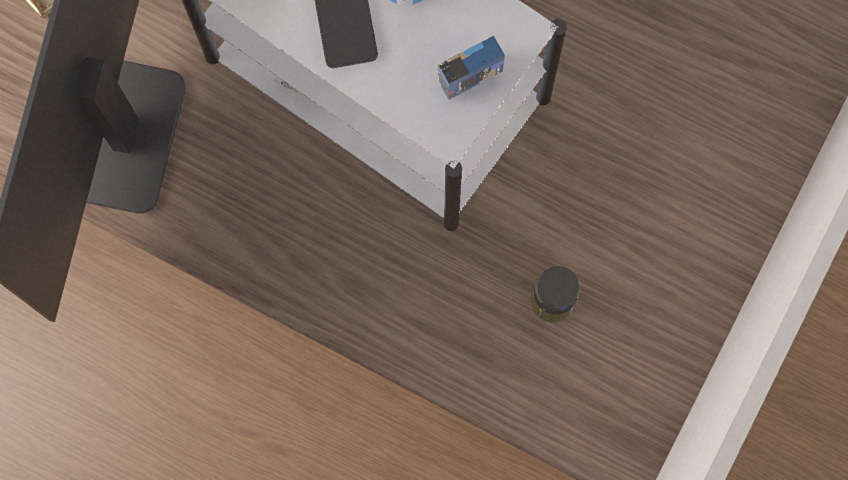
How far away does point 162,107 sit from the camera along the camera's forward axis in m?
2.509

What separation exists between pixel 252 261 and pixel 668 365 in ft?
2.014

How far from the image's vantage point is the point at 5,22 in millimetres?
2549

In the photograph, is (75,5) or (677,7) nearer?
(75,5)

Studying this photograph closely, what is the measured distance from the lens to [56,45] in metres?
2.106

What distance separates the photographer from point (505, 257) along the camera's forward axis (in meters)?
2.468

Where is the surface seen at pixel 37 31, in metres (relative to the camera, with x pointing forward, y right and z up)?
(2.546, -0.575, 0.310)

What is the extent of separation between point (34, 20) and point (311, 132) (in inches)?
17.72

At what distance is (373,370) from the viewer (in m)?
2.441

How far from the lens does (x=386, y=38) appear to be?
220.9cm

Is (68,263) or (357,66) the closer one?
(357,66)

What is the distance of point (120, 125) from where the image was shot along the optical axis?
2.403 metres

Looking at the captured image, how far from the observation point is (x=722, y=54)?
2.532 meters

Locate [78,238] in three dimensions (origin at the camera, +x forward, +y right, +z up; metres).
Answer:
(3.340, -0.674, 0.003)

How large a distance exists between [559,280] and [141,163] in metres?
0.638

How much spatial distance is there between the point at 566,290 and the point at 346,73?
428 mm

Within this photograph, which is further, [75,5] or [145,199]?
[145,199]
